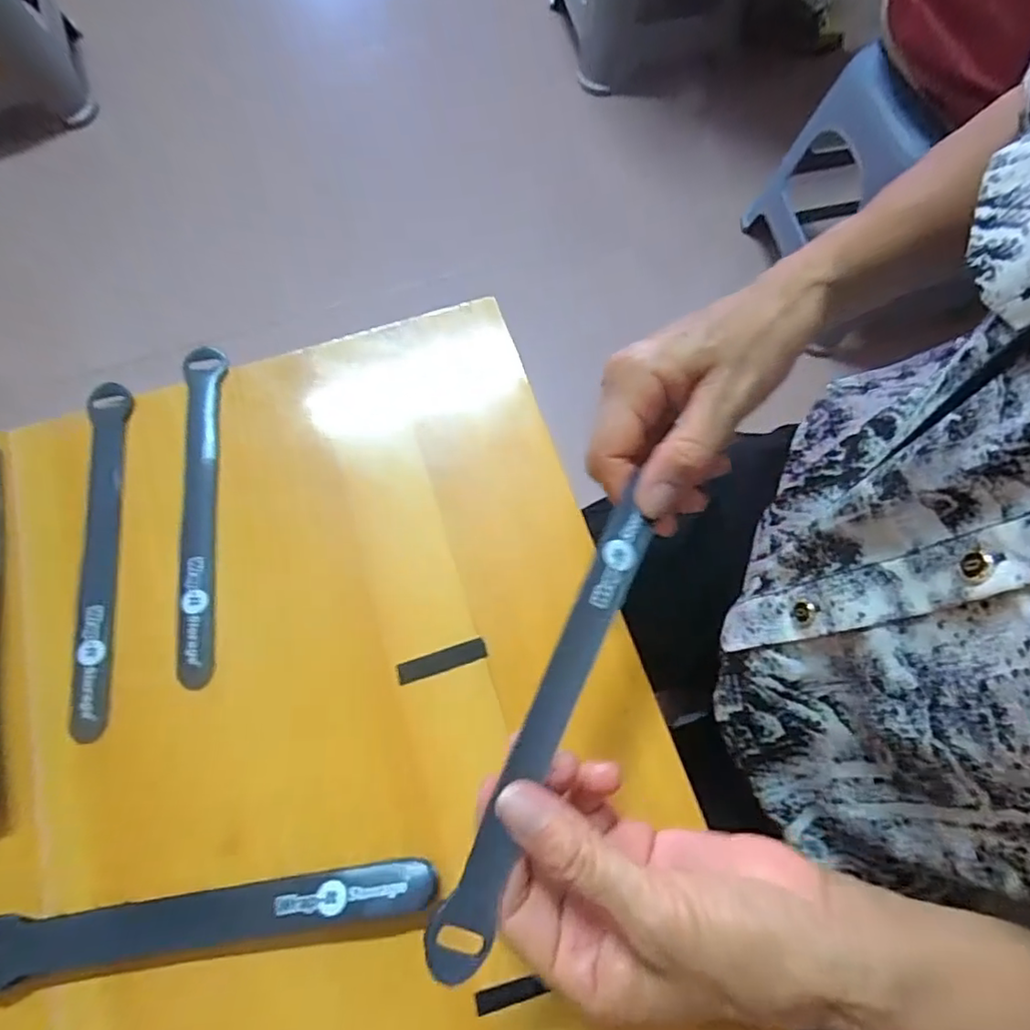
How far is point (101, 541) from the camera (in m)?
0.32
